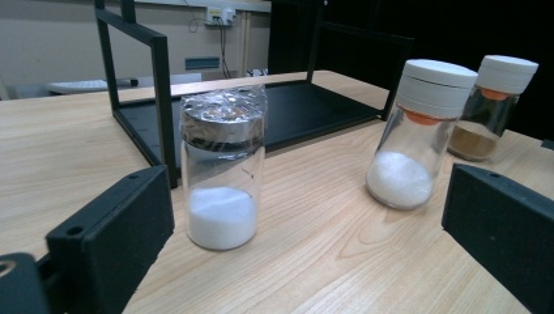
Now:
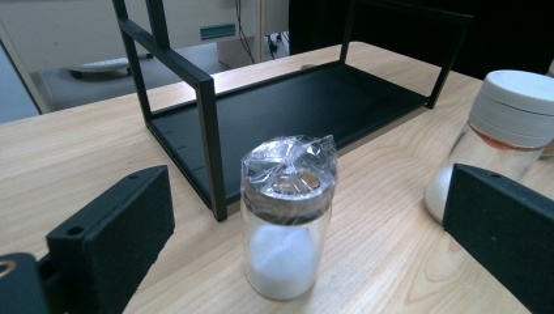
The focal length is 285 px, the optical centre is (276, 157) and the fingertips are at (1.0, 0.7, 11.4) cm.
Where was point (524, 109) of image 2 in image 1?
[436, 82]
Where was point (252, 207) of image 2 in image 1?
[186, 134]
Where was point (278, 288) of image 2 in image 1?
[215, 237]
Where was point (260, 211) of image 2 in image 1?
[192, 136]
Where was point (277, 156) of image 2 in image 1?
[215, 99]
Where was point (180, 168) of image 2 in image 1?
[139, 146]
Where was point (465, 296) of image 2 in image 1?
[393, 255]
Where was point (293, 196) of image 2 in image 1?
[221, 121]
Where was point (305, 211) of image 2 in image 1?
[232, 136]
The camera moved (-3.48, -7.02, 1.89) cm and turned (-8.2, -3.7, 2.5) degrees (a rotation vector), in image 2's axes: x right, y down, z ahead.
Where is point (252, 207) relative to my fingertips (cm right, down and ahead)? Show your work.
Same point in image 1: (186, 134)
Lens distortion: small
Without the rotation = (186, 134) rotated by (8.2, 3.7, -2.5) degrees = (202, 97)
Disparity in y = 97 - 207 = -110 px
Pixels from centre = 97 - 157 = -60 px
Depth = (focal length · move down - pixels from centre · move ahead) / disparity = (285 · (-7.02) - (-60) · 1.89) / (-110) = (-2000.7 - (-113.4)) / (-110) = -1887.3 / (-110) = 17.2 cm
Right of the camera = (x - centre x) · depth / focal length = (252 - 276) · 17.2 / 285 = -1.4 cm
Down from the camera = (y - centre y) · depth / focal length = (207 - 157) · 17.2 / 285 = 3.0 cm
From the fingertips = (right, down, depth) - fingertips = (-1.4, 3.0, 17.2) - (1.0, 0.7, 11.4) = (-2.4, 2.3, 5.8) cm
Between the fingers? no
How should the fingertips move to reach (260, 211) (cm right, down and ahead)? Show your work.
Same point in image 1: (192, 136)
Lens distortion: small
Without the rotation = (192, 136) rotated by (8.2, 3.7, -2.5) degrees = (208, 98)
Disparity in y = 98 - 211 = -113 px
Pixels from centre = 98 - 157 = -59 px
Depth = (focal length · move down - pixels from centre · move ahead) / disparity = (285 · (-7.02) - (-59) · 1.89) / (-113) = (-2000.7 - (-111.51)) / (-113) = -1889.19 / (-113) = 16.7 cm
Right of the camera = (x - centre x) · depth / focal length = (260 - 276) · 16.7 / 285 = -0.9 cm
Down from the camera = (y - centre y) · depth / focal length = (211 - 157) · 16.7 / 285 = 3.2 cm
From the fingertips = (right, down, depth) - fingertips = (-0.9, 3.2, 16.7) - (1.0, 0.7, 11.4) = (-1.9, 2.5, 5.3) cm
Between the fingers? no
